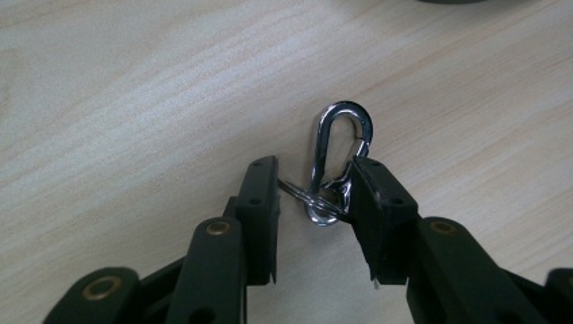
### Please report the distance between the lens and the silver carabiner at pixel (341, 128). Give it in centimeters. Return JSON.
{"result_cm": 11.6}

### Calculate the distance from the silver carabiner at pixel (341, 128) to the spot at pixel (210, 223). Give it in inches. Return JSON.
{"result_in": 2.6}

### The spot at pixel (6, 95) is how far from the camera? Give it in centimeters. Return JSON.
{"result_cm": 9.6}

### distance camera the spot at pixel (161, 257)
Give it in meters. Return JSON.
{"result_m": 0.110}

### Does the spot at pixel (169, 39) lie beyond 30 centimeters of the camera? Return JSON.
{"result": false}

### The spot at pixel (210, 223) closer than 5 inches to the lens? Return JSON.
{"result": true}

